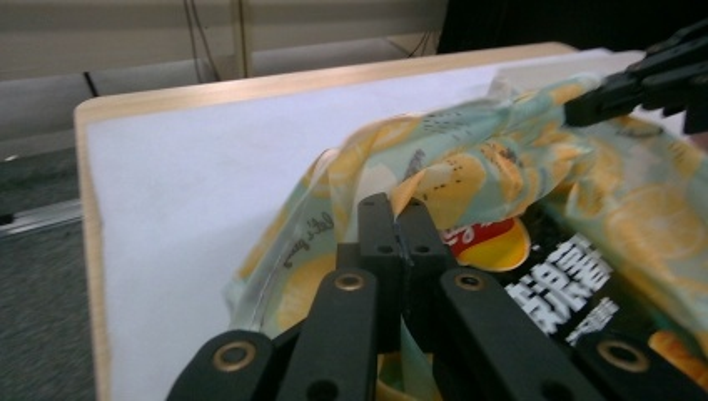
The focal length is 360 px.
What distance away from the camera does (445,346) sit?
0.072 metres

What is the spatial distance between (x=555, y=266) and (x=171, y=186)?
25.0 cm

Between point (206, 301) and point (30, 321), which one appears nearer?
point (206, 301)

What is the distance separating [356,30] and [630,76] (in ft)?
4.883

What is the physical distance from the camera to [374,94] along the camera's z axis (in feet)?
1.330

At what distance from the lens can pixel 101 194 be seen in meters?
0.250

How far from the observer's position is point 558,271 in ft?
0.514

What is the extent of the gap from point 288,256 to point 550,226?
12.6 centimetres

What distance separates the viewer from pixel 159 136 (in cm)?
30.6

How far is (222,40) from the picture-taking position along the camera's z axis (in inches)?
51.55

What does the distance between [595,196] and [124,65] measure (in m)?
1.447

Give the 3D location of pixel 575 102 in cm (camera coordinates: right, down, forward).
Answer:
(13.5, -6.0, 22.1)

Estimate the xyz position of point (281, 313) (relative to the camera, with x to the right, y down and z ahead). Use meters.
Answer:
(-0.028, 0.043, 0.139)

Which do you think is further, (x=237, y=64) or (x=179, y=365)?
(x=237, y=64)

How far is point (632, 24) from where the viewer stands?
3.391 feet

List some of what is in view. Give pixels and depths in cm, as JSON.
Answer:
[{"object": "bag fabric", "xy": [434, 167], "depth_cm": 13.6}, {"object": "snack packet", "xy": [551, 283], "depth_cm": 15.1}]

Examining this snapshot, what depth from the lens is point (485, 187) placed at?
0.483 ft

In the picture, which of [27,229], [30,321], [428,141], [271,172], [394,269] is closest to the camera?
[394,269]
